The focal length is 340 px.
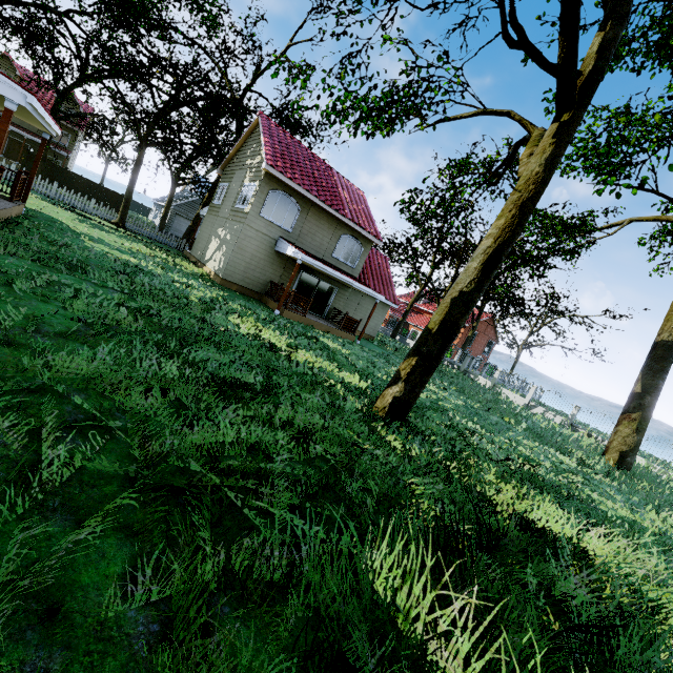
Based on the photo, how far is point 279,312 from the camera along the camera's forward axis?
1644 centimetres

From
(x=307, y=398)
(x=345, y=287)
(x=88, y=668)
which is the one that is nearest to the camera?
(x=88, y=668)

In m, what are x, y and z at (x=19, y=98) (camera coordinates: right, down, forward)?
(-6.64, -4.99, 7.05)

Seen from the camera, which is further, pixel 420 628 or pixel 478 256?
pixel 478 256

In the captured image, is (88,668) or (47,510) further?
(47,510)

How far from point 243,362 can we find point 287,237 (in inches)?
520

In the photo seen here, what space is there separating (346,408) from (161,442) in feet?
13.8

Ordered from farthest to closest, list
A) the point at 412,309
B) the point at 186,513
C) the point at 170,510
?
the point at 412,309 → the point at 170,510 → the point at 186,513

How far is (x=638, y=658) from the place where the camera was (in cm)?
312

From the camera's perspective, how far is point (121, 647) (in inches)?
67.8

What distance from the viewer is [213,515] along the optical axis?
8.92ft

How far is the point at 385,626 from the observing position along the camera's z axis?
99.7 inches

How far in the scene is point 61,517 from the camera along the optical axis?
2215 mm

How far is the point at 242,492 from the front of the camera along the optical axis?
322cm

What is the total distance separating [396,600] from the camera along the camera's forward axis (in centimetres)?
268

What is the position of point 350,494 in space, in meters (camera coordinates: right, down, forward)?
(0.16, 1.79, 3.81)

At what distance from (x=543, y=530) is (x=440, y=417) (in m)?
4.78

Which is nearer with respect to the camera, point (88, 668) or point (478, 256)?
point (88, 668)

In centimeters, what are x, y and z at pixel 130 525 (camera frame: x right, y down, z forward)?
(-146, 134, 239)

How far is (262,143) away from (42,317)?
51.7 feet

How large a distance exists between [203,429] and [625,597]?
5545 millimetres

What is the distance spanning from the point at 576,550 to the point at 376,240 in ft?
61.7

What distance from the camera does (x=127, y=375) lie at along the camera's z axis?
392 centimetres
